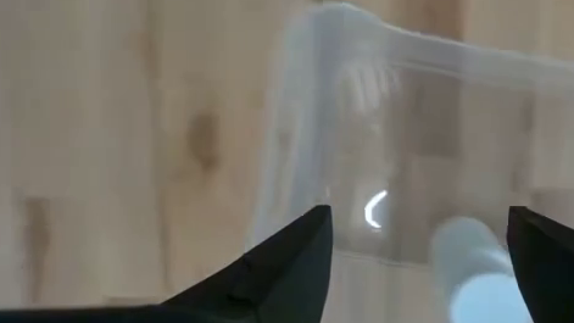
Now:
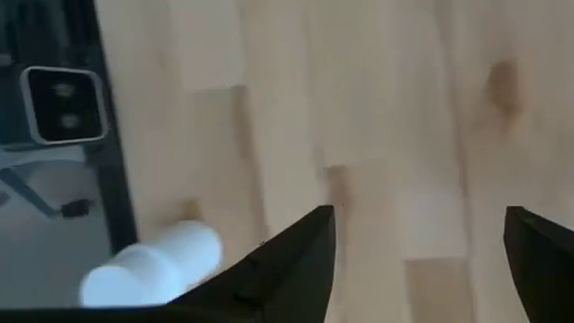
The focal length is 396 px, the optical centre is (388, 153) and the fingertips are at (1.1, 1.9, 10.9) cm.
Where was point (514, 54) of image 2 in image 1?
[215, 110]
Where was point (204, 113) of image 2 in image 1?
out of view
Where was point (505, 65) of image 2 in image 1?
[205, 118]
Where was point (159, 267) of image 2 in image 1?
out of view
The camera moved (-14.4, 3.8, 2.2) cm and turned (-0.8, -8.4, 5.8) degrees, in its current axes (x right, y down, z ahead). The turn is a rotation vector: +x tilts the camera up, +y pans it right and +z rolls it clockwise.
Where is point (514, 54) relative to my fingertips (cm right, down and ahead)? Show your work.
Same point in image 1: (215, 110)
Lens distortion: small
Corrected for the turn = (215, 110) rotated by (0.8, 8.4, -5.8) degrees = (277, 121)
Disparity in x = 277 - 514 = -237 px
Pixels from centre = 277 - 388 = -111 px
Depth = (focal length * move right - pixels from centre * move ahead) / disparity = (396 * (-14.4) - (-111) * 2.2) / (-237) = (-5702.4 - (-244.2)) / (-237) = -5458.2 / (-237) = 23.0 cm
Right of the camera = (x - centre x) * depth / focal length = (514 - 388) * 23.0 / 396 = 7.3 cm
Down from the camera = (y - centre y) * depth / focal length = (54 - 153) * 23.0 / 396 = -5.8 cm
Offset = (right, down, depth) - fingertips = (7.3, -5.8, 23.0) - (1.1, 1.9, 10.9) = (6.2, -7.7, 12.1) cm
Is that point where the fingertips would close? no
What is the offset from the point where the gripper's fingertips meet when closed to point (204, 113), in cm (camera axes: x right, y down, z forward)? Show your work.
Same point in image 1: out of view, so can't triangulate
Depth by eye ≈ 25.7 cm
Right of the camera ≈ -12.1 cm
Down from the camera ≈ -2.6 cm
Offset = (right, down, depth) - fingertips = (-12.1, -2.6, 25.7) - (1.1, 1.9, 10.9) = (-13.2, -4.5, 14.8) cm
Is that point where the fingertips would close? no
